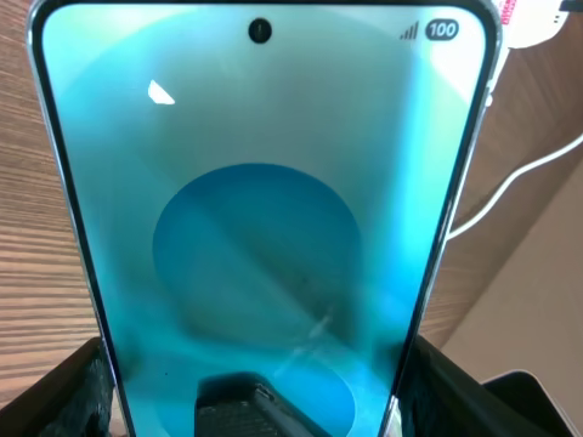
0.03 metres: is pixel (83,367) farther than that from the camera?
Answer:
Yes.
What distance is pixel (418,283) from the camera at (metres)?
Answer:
0.083 metres.
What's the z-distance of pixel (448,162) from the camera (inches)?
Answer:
2.8 inches.
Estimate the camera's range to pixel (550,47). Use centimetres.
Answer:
45.9 centimetres.
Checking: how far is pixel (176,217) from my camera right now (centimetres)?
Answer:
7.3 centimetres.
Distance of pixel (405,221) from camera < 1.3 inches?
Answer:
No.
